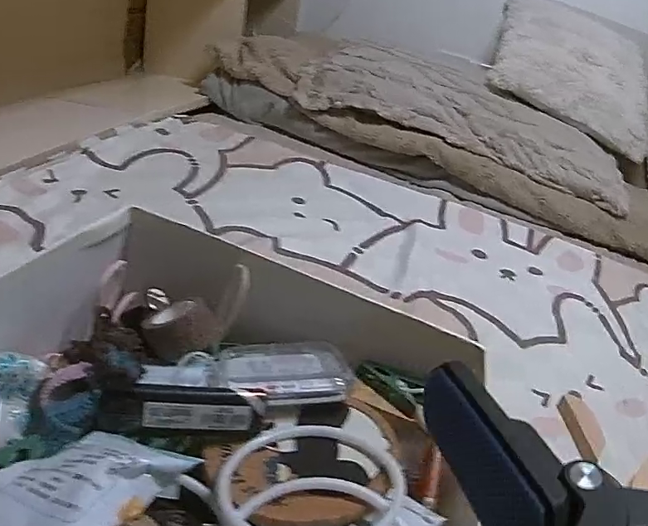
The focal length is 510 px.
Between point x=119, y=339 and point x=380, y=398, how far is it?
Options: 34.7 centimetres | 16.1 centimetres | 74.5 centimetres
16.1 centimetres

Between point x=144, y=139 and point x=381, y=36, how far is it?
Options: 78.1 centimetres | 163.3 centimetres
78.1 centimetres

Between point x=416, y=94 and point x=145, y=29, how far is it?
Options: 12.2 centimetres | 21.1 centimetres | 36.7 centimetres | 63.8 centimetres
63.8 centimetres

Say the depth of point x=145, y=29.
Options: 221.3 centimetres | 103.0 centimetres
103.0 centimetres

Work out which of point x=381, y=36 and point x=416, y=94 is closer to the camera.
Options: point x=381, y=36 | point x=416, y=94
point x=416, y=94

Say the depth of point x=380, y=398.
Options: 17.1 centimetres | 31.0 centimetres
31.0 centimetres

